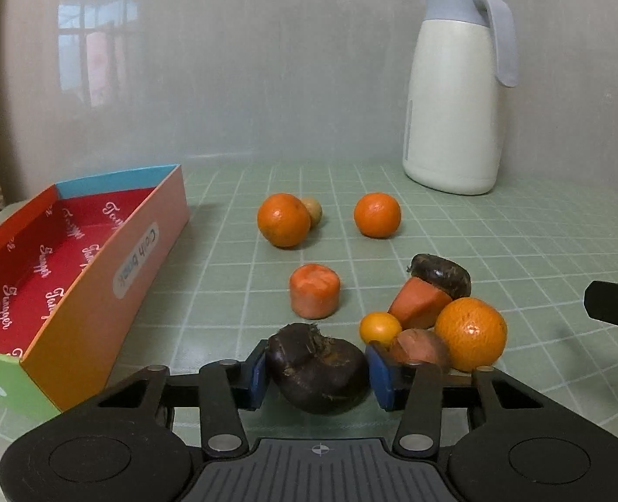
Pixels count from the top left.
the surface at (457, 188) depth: 0.35 metres.
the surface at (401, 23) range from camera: 0.36 metres.
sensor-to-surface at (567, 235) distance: 0.28 metres.
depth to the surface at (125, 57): 0.37 metres.
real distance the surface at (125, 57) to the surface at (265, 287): 0.44 metres.
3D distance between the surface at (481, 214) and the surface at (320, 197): 0.17 metres.
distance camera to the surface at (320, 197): 0.34 metres.
